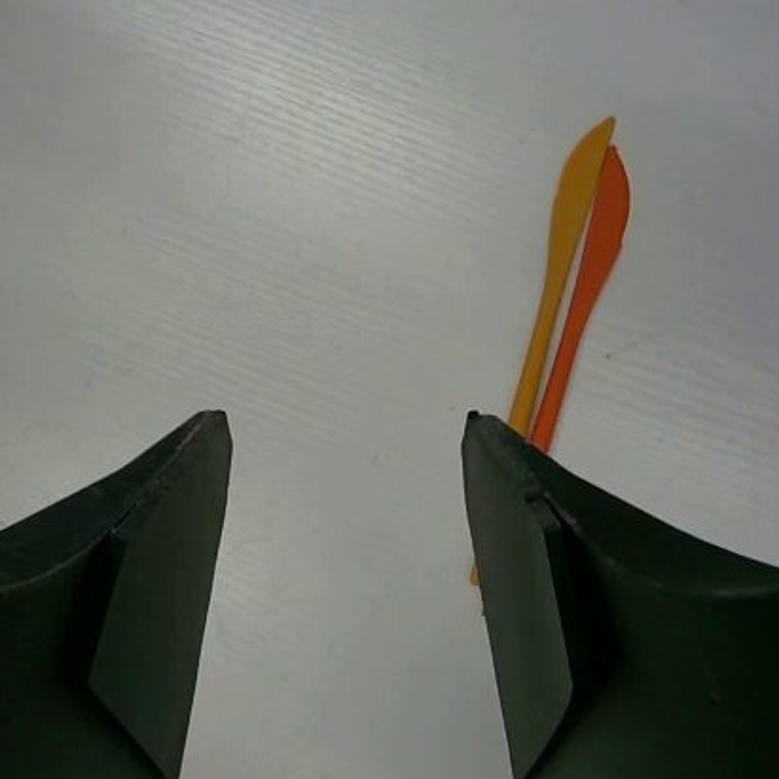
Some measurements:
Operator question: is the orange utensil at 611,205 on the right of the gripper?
Yes.
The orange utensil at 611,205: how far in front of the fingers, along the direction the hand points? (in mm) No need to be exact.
141
